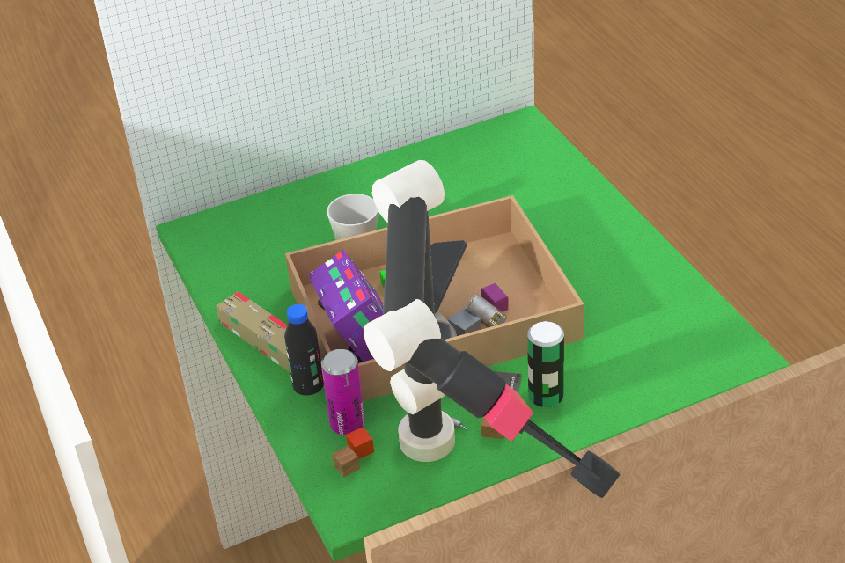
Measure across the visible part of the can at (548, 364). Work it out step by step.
Physical span ≈ 5.1 cm
Edge pixels: (528, 364), (563, 364)
Span in the image = 563 − 528 = 35 px
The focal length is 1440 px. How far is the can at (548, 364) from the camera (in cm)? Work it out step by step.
Distance = focal length × physical span ÷ span in the image = 1440 × 5.1 ÷ 35 = 209.8 cm
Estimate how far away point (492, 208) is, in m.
2.430
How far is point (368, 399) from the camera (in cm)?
219.1
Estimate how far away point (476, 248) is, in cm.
244.7
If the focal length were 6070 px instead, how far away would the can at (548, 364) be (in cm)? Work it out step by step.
Distance = focal length × physical span ÷ span in the image = 6070 × 5.1 ÷ 35 = 884.5 cm
